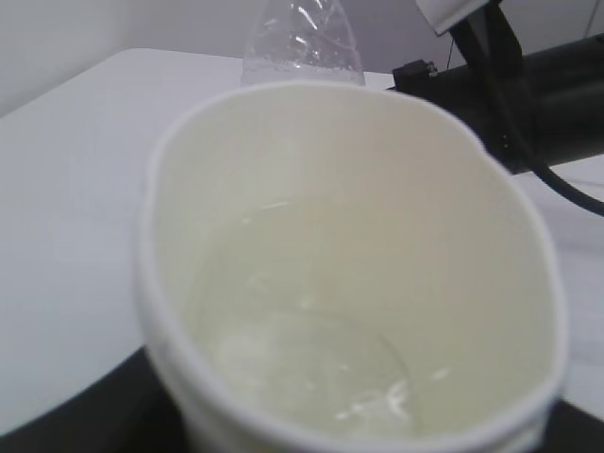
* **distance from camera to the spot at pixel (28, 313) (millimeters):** 247
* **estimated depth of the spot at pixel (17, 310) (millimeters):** 248
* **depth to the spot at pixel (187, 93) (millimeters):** 478
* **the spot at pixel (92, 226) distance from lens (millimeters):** 305
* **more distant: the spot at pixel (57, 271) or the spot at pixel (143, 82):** spot at pixel (143, 82)
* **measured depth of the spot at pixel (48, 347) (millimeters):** 230
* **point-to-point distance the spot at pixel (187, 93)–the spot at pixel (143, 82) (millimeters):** 55
